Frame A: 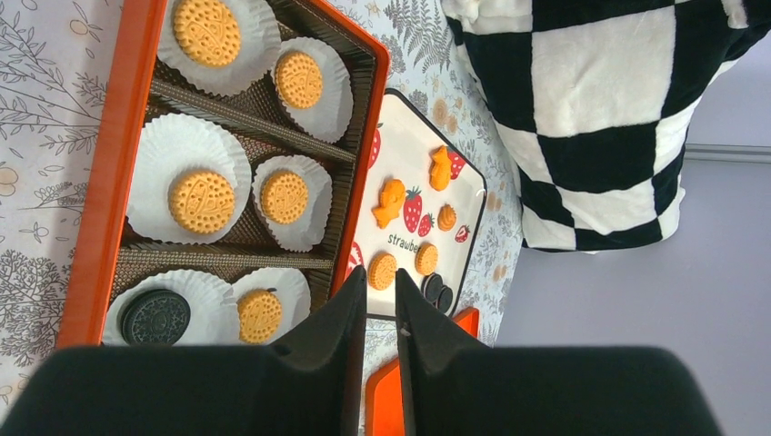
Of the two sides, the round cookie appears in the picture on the left.
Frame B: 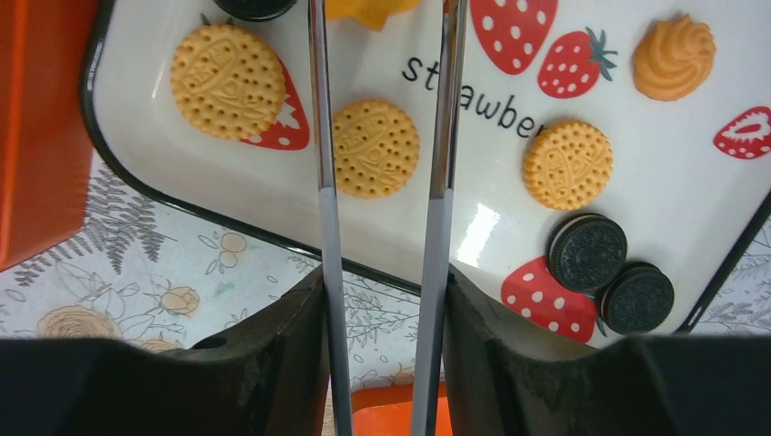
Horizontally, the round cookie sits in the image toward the left.
